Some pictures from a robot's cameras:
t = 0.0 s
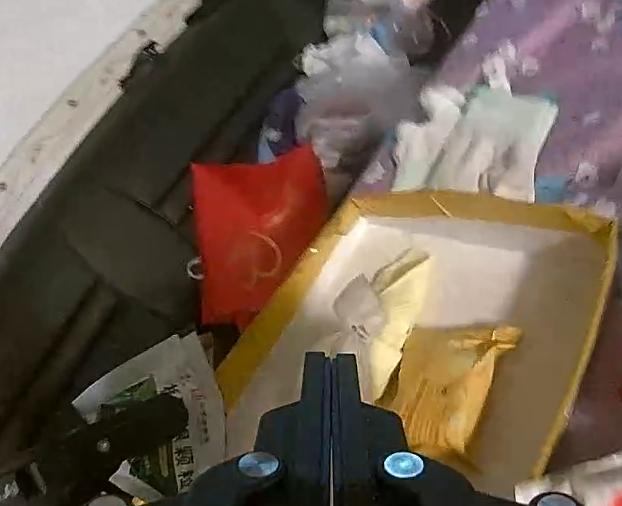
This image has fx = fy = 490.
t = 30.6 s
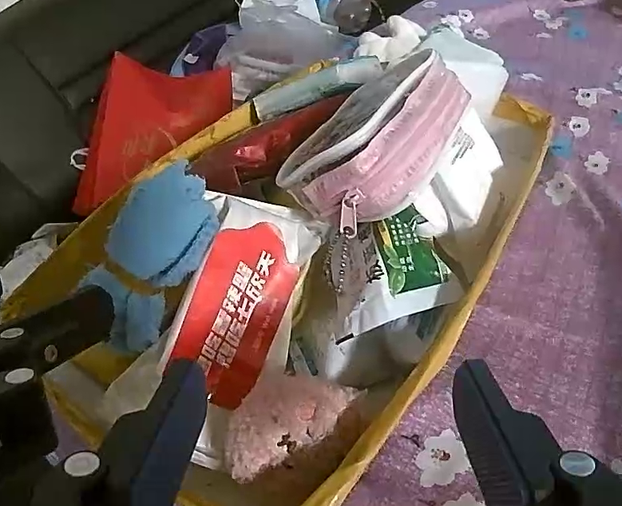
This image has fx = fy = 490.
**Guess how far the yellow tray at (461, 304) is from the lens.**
0.183 m

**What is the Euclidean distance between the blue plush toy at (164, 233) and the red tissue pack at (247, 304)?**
0.044 m

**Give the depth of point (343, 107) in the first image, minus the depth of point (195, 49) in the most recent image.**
-0.162 m

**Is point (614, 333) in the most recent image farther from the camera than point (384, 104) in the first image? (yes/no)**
no

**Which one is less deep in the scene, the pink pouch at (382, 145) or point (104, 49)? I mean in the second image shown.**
the pink pouch at (382, 145)

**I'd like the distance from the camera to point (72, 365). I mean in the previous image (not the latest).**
0.976 m

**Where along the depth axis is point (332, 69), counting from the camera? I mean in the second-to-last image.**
0.910 m

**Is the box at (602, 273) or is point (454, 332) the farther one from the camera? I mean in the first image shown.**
point (454, 332)

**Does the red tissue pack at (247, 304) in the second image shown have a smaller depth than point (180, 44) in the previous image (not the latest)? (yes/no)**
yes

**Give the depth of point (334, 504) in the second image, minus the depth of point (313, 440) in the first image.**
0.053 m

